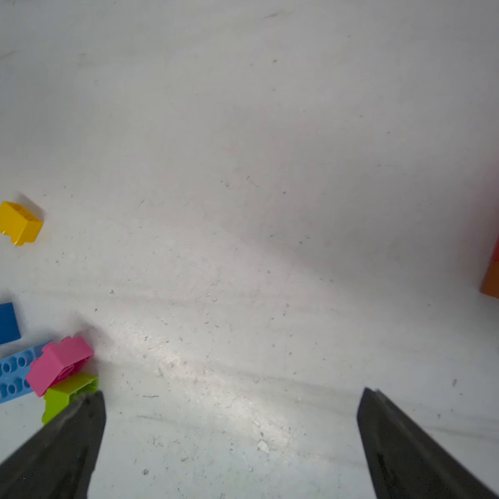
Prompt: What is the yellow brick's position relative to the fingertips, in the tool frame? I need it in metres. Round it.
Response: 0.18 m to the left, then 0.00 m up, then 0.15 m forward

